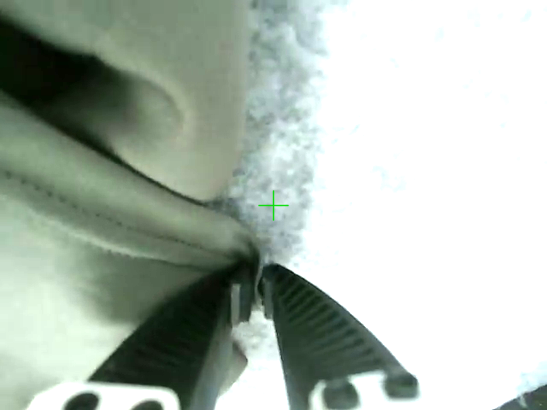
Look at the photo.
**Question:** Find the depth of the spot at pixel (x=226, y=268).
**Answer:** 121mm

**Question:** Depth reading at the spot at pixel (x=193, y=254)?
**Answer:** 115mm

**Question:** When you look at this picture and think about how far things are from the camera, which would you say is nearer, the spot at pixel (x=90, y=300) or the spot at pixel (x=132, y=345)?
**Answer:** the spot at pixel (x=132, y=345)

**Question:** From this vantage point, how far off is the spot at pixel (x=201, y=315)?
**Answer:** 101mm

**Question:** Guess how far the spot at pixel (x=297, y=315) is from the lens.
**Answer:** 101mm

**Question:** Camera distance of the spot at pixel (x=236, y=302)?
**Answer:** 113mm

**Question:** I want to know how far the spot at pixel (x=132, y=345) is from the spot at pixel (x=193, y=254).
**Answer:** 32mm

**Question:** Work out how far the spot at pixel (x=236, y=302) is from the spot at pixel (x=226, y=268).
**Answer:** 13mm

